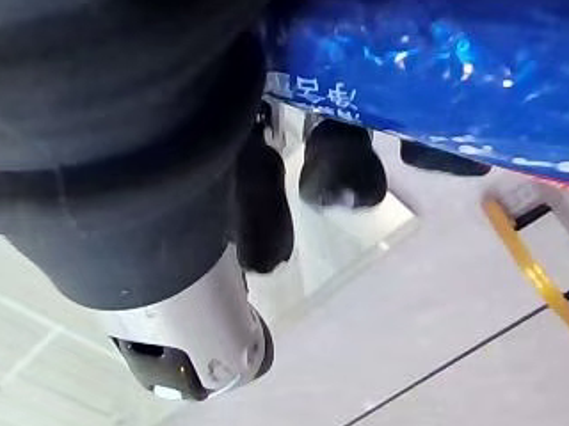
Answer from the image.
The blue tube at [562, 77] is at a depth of 6.7 cm.
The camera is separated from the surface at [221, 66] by 6.8 cm.
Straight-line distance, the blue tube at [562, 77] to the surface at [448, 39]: 1.5 cm.
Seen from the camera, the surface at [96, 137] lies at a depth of 5.9 cm.
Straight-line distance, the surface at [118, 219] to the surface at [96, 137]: 1.2 cm.
